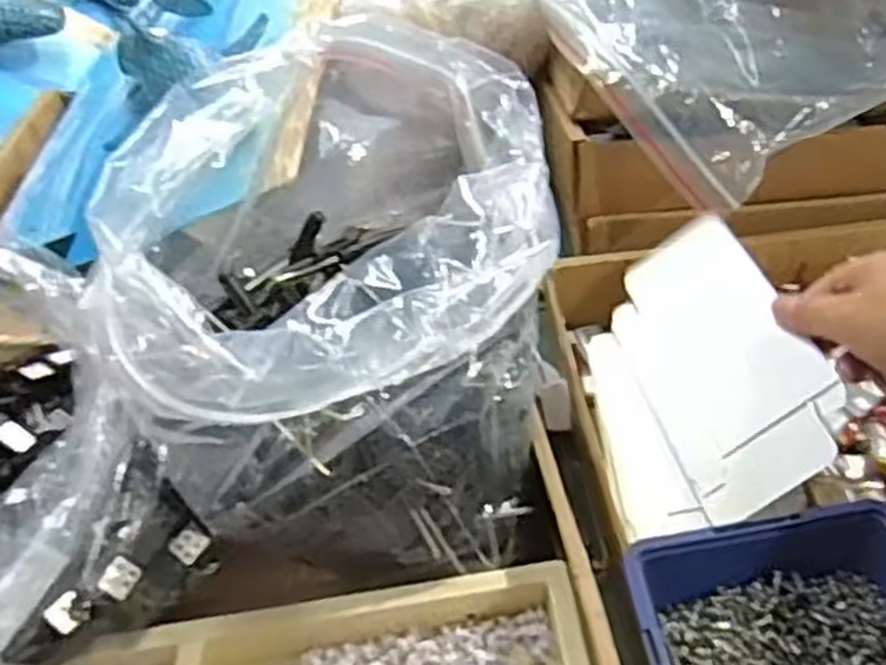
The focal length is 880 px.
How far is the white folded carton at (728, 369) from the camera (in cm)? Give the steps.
Endpoints: (663, 243), (797, 488)
Real size ≈ 15.2 cm
Apparent size = √((797 - 663)² + (488 - 243)²) = 279 px
Distance from the camera = focal length · real size / apparent size = 880 · 15.2 / 279 = 47.9 cm
